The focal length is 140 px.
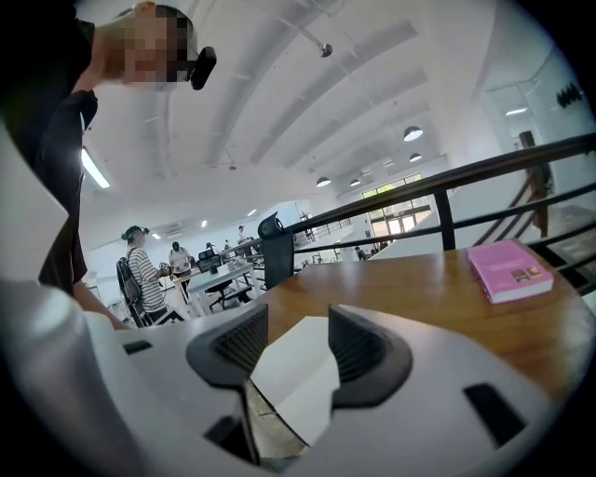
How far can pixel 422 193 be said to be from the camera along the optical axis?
48.6 centimetres

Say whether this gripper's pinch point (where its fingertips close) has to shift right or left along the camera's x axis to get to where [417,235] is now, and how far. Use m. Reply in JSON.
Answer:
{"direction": "right", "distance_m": 0.581}

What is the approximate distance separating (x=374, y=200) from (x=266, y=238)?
33.13 inches

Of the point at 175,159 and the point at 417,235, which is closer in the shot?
the point at 417,235

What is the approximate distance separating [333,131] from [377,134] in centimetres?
165.6

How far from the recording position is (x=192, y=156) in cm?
279.2

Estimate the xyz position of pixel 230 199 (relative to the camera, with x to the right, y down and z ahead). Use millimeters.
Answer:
(-2140, -1148, 4132)

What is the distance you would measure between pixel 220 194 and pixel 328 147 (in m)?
4.004

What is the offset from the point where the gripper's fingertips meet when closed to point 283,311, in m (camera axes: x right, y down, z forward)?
(-0.041, 0.201, 0.331)

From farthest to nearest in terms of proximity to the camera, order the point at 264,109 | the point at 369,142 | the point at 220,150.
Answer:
the point at 369,142 > the point at 220,150 > the point at 264,109

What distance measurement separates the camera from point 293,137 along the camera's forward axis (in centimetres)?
378.5

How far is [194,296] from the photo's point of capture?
127.8 cm

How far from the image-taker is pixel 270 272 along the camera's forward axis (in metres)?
1.117

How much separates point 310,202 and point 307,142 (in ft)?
7.326

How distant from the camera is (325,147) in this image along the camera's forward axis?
447.5 centimetres

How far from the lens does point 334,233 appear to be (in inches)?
252.92

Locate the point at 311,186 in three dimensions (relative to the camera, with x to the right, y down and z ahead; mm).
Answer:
(551, -2013, 5541)

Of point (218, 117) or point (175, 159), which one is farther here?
point (175, 159)

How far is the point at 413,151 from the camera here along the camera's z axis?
3928 mm

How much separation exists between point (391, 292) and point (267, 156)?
5.099 metres

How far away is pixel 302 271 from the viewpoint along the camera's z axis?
811 mm

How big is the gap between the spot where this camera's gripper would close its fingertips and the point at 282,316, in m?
0.365

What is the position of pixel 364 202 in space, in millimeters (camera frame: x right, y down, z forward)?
(350, -176, 688)

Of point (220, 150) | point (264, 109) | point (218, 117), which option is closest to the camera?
point (218, 117)

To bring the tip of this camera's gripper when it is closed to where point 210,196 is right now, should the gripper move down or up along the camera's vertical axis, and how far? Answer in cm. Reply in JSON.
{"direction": "up", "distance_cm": 126.7}

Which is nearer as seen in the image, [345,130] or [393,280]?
[393,280]

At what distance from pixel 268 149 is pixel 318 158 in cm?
210.3
